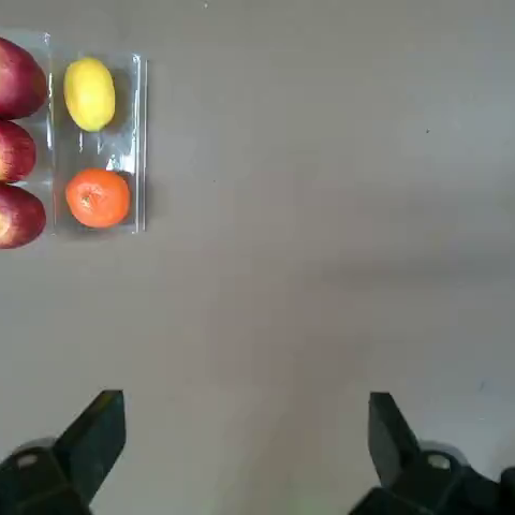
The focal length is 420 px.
- Can you tell me how I should move the hand, sideways, vertically and forward or back, to get to the orange fruit @ (x=99, y=197)?
A. 20.4 centimetres left, 8.5 centimetres up, 35.2 centimetres forward B. 20.4 centimetres right, 8.5 centimetres down, 35.2 centimetres forward C. 20.4 centimetres left, 8.5 centimetres down, 35.2 centimetres forward D. 20.4 centimetres right, 8.5 centimetres up, 35.2 centimetres forward
- A. 20.4 centimetres left, 8.5 centimetres up, 35.2 centimetres forward
